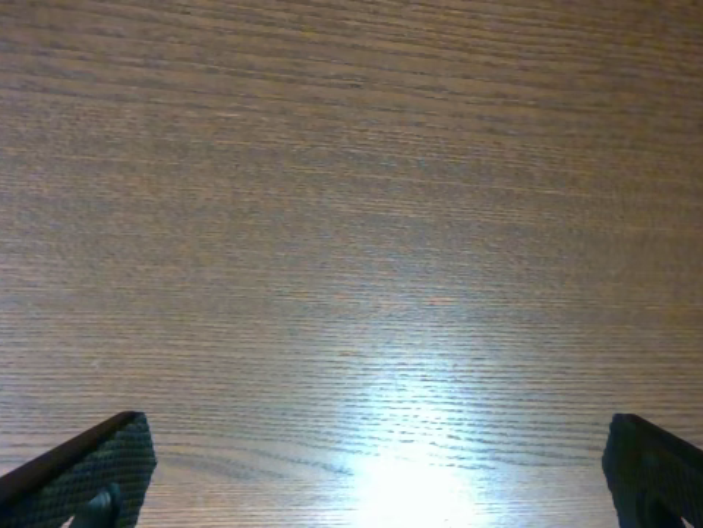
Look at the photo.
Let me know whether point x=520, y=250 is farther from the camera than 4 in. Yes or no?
Yes
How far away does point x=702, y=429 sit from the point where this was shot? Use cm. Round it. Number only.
26
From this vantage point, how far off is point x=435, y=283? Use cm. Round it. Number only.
21
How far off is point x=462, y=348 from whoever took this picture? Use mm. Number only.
226
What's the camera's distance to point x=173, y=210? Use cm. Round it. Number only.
19
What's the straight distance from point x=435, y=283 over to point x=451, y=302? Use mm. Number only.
13
